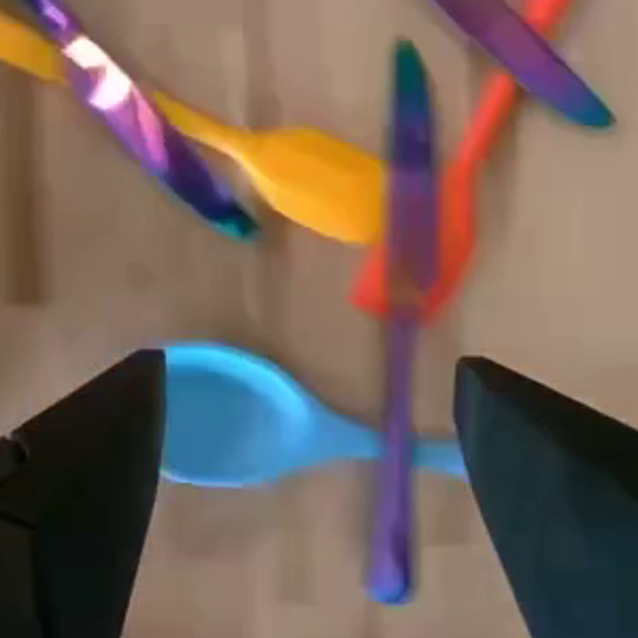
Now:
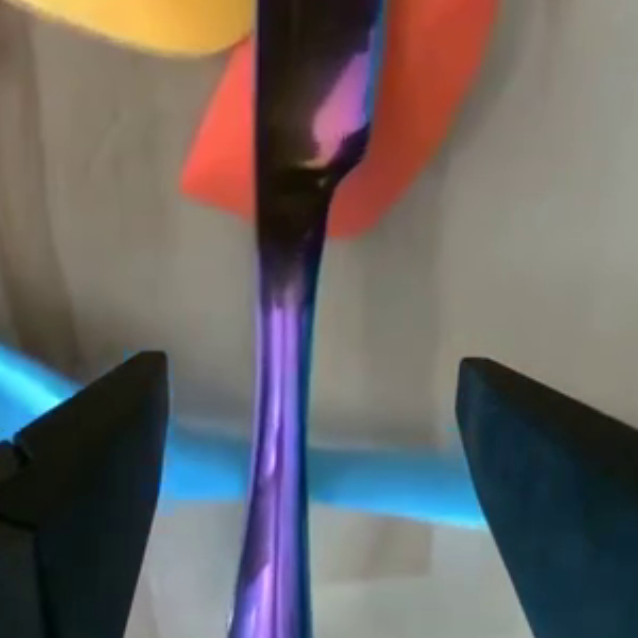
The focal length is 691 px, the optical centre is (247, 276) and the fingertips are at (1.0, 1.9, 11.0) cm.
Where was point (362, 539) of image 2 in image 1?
[436, 506]
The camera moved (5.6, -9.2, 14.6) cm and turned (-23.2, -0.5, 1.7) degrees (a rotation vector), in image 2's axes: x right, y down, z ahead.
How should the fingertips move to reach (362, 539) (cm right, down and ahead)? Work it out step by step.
Same point in image 1: (436, 506)
Lens distortion: small
Without the rotation = (436, 506) rotated by (23.2, 0.5, -1.7) degrees = (436, 213)
Shift in y = 213 - 539 = -326 px
Pixels from centre = 213 - 276 = -63 px
Depth = (focal length * move down - pixels from centre * move ahead) / shift = (691 * (-9.2) - (-63) * 14.6) / (-326) = (-6357.2 - (-919.8)) / (-326) = -5437.4 / (-326) = 16.7 cm
Right of the camera = (x - centre x) * depth / focal length = (362 - 247) * 16.7 / 691 = 2.8 cm
Down from the camera = (y - centre y) * depth / focal length = (539 - 276) * 16.7 / 691 = 6.4 cm
From the fingertips = (right, down, depth) - fingertips = (2.8, 6.4, 16.7) - (1.0, 1.9, 11.0) = (1.8, 4.5, 5.7) cm
Between the fingers? no
